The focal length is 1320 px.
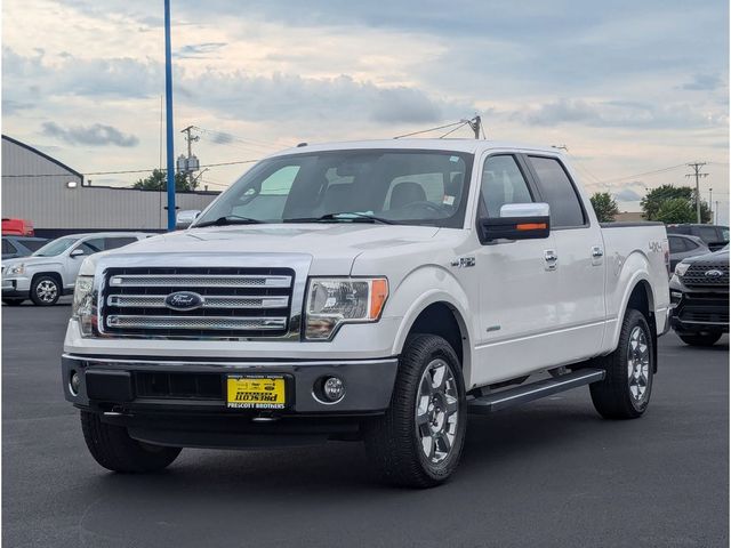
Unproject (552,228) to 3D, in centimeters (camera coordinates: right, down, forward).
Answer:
(126, -31, 895)

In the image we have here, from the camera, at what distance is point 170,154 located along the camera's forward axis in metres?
34.3

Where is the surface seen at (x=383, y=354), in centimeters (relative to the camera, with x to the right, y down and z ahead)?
(9, 41, 671)

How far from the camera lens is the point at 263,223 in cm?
815

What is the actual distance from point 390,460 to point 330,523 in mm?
683

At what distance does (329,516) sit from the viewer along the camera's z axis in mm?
6441

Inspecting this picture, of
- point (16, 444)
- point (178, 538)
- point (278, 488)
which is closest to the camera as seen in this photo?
point (178, 538)

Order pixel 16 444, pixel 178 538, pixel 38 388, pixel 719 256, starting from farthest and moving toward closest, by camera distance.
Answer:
pixel 719 256 > pixel 38 388 > pixel 16 444 > pixel 178 538

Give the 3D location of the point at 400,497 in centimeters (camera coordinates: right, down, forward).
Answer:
(18, 116, 689)

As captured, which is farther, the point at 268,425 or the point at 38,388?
the point at 38,388

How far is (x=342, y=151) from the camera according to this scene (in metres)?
8.63

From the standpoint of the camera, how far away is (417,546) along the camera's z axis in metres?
5.78

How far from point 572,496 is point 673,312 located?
33.9 feet

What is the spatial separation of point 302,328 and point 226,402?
0.53 m

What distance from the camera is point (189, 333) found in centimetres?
679

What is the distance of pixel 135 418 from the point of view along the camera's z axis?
6984mm

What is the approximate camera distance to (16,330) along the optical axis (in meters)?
21.0

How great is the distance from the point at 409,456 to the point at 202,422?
3.55 ft

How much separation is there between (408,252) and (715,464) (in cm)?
236

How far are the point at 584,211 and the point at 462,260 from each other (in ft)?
7.78

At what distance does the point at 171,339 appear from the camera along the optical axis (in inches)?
269

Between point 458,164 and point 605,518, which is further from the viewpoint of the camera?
point 458,164
